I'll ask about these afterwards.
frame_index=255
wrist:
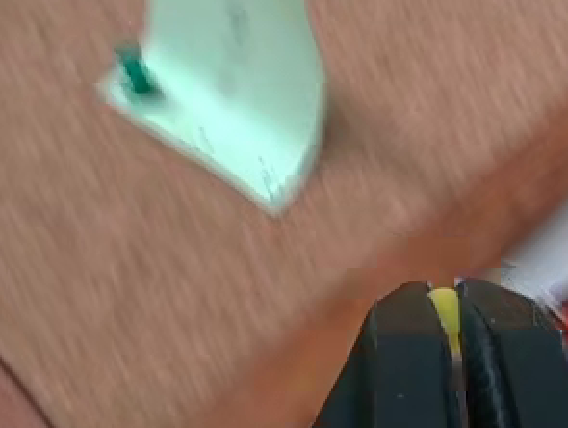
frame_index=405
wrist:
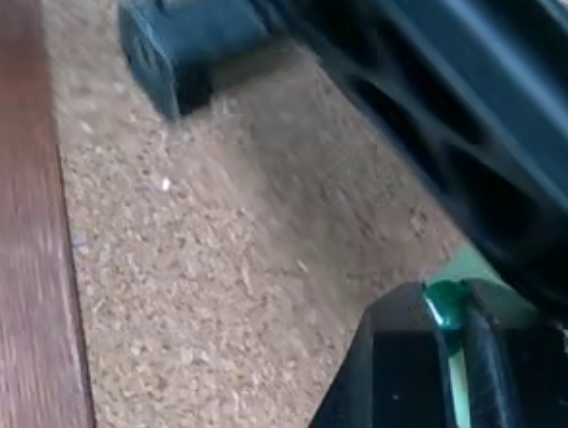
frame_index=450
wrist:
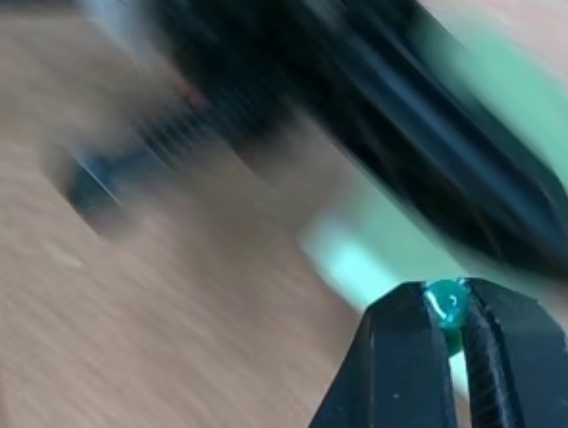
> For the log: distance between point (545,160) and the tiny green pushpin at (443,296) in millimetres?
59 millimeters
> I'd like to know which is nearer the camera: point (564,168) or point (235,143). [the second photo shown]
Point (564,168)
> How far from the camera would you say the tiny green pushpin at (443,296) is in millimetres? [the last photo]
94 millimeters
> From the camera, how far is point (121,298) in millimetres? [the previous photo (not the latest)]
157 millimeters
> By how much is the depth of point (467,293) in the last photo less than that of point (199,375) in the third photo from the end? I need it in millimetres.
59 millimeters
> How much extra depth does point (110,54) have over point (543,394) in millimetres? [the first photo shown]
121 millimeters
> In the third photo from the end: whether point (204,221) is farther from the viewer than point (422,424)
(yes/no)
Yes
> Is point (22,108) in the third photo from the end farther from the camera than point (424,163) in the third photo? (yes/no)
Yes
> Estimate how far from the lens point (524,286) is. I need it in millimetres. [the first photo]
171 millimeters
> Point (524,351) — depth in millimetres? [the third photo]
74 millimeters
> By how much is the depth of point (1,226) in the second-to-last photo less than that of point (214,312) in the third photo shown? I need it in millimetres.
31 millimeters
